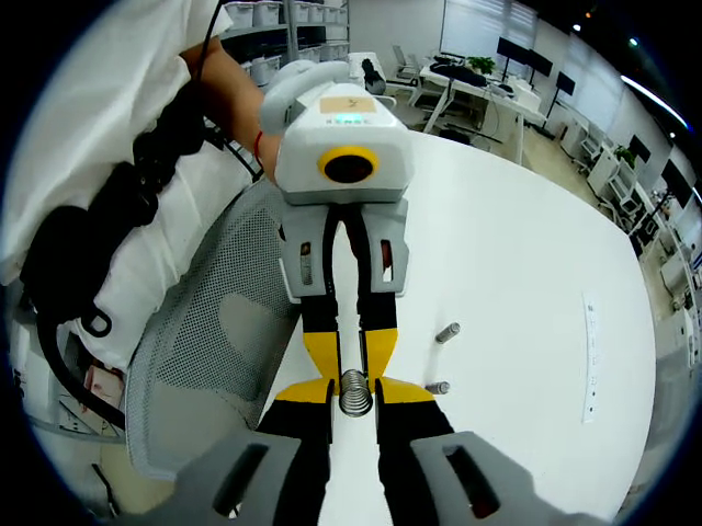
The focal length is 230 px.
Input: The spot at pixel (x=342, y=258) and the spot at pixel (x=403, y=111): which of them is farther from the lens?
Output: The farther one is the spot at pixel (x=403, y=111).
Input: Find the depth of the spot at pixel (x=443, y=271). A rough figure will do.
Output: Roughly 368 mm from the viewpoint.
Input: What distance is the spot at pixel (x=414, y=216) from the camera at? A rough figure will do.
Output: Close to 430 mm.
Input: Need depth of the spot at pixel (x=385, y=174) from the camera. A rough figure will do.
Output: It's roughly 108 mm from the lens.
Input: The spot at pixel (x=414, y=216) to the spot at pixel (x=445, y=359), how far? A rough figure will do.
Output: approx 270 mm
